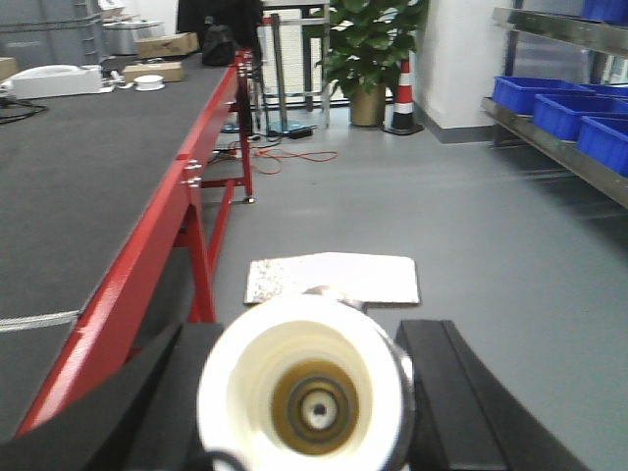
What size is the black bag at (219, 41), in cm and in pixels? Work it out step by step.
Actual size ≈ 17.1 cm
Edges: (218, 65), (221, 25)
Size in pixels = √((221 - 218)² + (65 - 25)²) = 40 px
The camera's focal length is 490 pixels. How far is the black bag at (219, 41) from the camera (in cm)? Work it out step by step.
Depth = focal length × actual size / size in pixels = 490 × 17.1 / 40 = 209.5 cm
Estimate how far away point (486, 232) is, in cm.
223.1
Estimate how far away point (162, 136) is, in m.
1.363
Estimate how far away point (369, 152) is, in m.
3.123
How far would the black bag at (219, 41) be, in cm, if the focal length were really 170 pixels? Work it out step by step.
Depth = focal length × actual size / size in pixels = 170 × 17.1 / 40 = 72.7 cm
